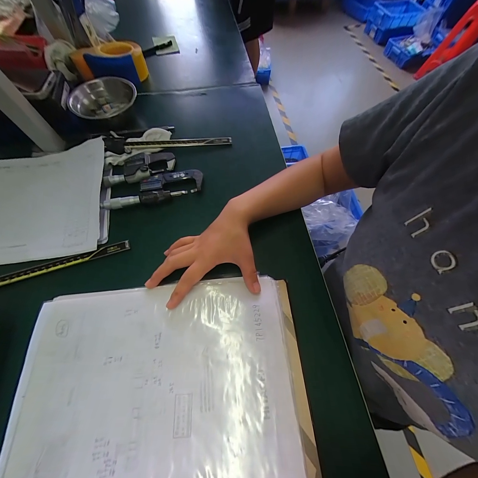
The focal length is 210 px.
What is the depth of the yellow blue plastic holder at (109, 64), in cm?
48.2
